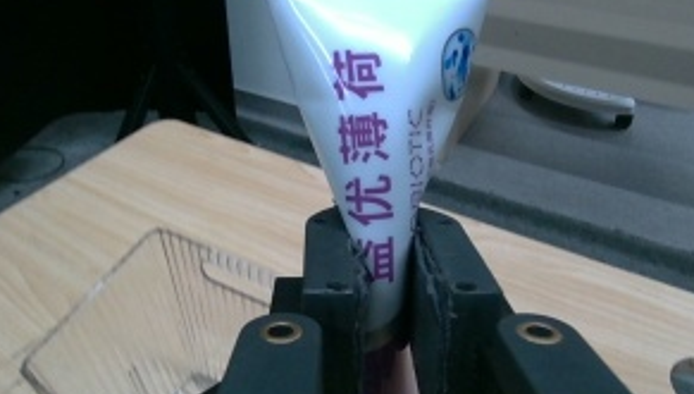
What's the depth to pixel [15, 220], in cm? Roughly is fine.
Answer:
~45 cm
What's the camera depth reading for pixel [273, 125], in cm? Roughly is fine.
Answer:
~176 cm
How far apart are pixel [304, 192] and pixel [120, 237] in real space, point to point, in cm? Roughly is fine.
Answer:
~16 cm
